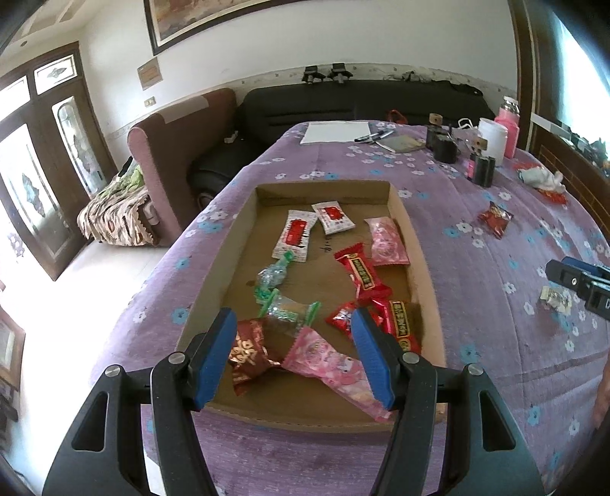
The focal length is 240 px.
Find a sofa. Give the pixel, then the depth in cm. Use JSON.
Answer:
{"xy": [172, 160], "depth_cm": 115.5}

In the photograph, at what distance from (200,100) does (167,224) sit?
2.867 ft

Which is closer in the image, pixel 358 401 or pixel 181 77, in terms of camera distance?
pixel 358 401

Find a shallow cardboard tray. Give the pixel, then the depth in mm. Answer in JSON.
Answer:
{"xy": [404, 214], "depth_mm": 255}

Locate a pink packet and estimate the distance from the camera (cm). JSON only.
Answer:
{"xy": [328, 363], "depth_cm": 16.0}

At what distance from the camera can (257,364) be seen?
16.3cm

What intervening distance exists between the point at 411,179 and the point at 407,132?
0.291 meters

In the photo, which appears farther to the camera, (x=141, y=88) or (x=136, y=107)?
(x=136, y=107)

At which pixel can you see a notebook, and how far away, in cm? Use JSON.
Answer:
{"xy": [400, 144], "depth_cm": 49.4}

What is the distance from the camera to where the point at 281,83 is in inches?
58.11

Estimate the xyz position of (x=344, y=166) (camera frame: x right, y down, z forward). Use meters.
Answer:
(0.099, -0.163, 0.431)

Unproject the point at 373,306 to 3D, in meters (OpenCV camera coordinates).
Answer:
(0.073, 0.051, 0.203)

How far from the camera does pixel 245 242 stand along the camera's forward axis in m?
0.301

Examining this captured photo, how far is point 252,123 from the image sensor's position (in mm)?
1505

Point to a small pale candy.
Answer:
(556, 300)

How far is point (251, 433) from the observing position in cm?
13.8

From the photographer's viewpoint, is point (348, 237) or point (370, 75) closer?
point (348, 237)

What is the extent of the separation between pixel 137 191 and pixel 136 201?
214 millimetres

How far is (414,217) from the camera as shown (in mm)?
299

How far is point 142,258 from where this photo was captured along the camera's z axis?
152.9 cm

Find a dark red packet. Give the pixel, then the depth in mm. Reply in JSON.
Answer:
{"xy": [248, 347], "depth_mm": 171}

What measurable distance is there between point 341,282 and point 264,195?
0.189m

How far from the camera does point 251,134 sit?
60.96 inches
